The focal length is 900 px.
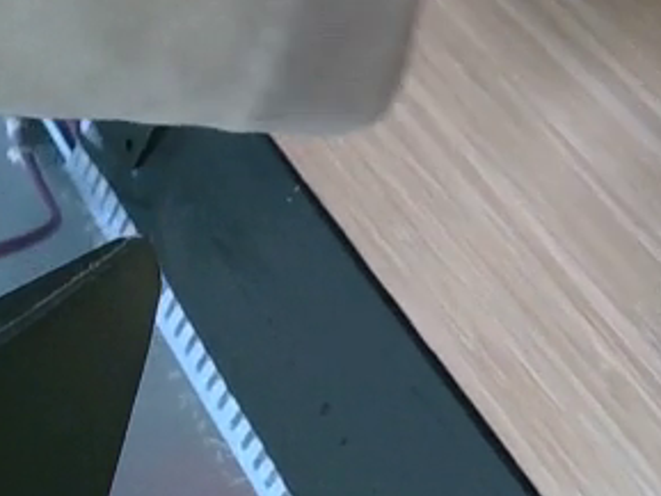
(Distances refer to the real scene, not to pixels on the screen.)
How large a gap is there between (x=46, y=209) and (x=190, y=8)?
0.395 metres

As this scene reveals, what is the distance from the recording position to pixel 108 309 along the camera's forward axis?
0.135 metres

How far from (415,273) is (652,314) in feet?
0.324

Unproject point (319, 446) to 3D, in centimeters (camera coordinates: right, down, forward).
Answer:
(-0.4, 8.4, 39.4)

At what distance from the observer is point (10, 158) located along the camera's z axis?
56.5 centimetres

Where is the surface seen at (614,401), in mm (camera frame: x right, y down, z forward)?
(94, 50, 293)

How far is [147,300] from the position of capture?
6.09 inches

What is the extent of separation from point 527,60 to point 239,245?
0.172 meters

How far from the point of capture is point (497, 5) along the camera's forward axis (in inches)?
11.98

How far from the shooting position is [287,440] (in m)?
0.408

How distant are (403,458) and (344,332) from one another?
55 mm

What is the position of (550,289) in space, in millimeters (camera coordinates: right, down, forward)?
(75, 14, 305)

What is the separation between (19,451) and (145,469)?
0.403m

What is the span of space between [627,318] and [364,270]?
117 millimetres

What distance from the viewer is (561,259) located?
0.300m

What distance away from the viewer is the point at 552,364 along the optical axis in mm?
308

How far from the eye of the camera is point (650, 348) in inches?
11.05

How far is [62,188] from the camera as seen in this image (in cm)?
52.1
